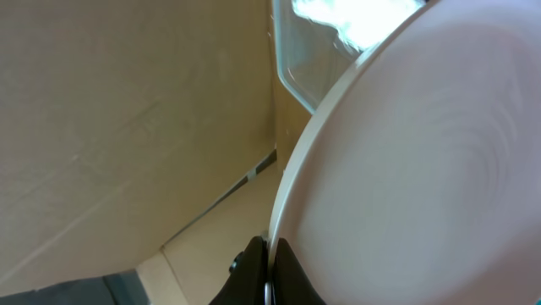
point <389, 136> depth: 4.4 in
depth at point <50, 97>: 13.6 in
farther object (point <154, 268> | point <222, 166>): Point <154, 268>
point <396, 175> z-depth: 4.7 in
point <350, 255> vs point <243, 113> closest: Point <350, 255>
point <389, 136> to point <350, 255> dist: 2.2 in
